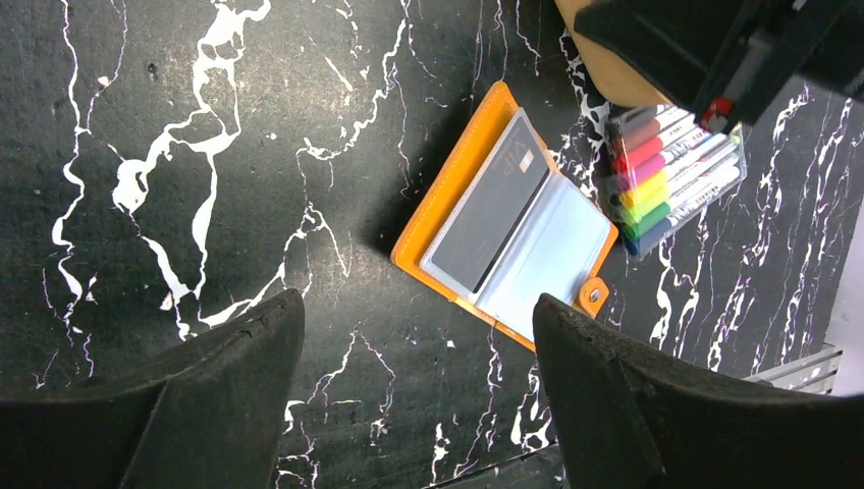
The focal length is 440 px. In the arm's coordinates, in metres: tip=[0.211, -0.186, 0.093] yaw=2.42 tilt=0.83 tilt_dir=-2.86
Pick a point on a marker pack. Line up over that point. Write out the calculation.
Marker pack: at (679, 165)
Where the gripper would land: (338, 256)
Error right in the image ≈ 0.238 m
Error up in the image ≈ 0.041 m
Image right, in the arm's axes = (cos(yaw), sin(yaw)) = (cos(2.42), sin(2.42)) = (-0.751, 0.661)
Image up, in the arm's axes = (-sin(yaw), cos(yaw)) = (-0.661, -0.751)
Move = error right · image right + error up · image up = 0.238 · (-0.751, 0.661) + 0.041 · (-0.661, -0.751) = (-0.206, 0.127) m
Goal = tip + move = (0.211, -0.186) + (-0.206, 0.127) = (0.005, -0.059) m
Length of the move = √((-0.206)² + 0.127²) = 0.242 m
Lined up to begin with (within 0.02 m)? 0.242 ≥ 0.02, so no
